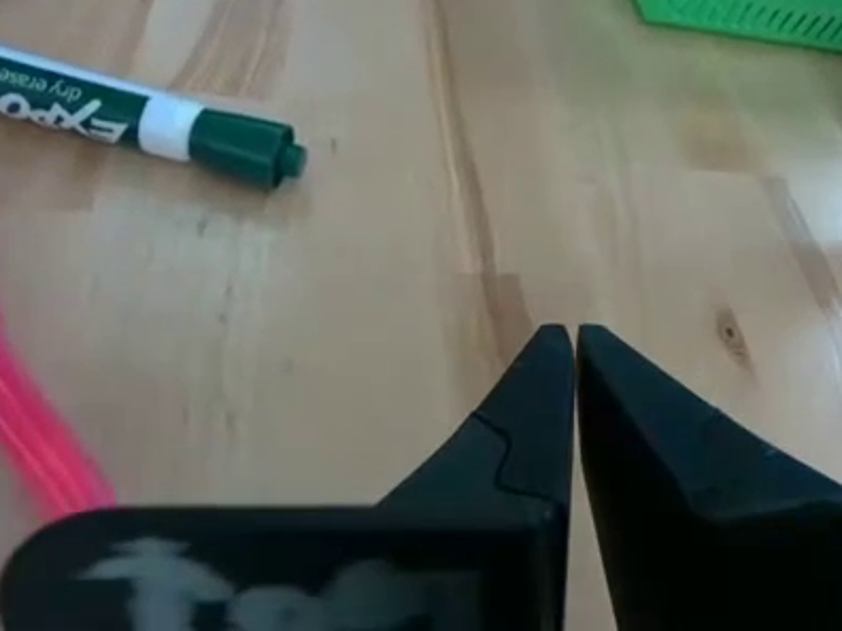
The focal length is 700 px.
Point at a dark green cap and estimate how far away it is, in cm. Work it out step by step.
Pixel: (241, 145)
Opposite edges: (192, 129), (303, 166)
Apparent size = sqrt((303 - 192)^2 + (166 - 129)^2) = 117 px
Real size: about 2.9 cm
Distance from the camera = focal length * real size / apparent size = 700 * 2.9 / 117 = 17.4 cm
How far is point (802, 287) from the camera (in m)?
0.22
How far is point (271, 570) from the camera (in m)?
0.04
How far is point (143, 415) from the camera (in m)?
0.14
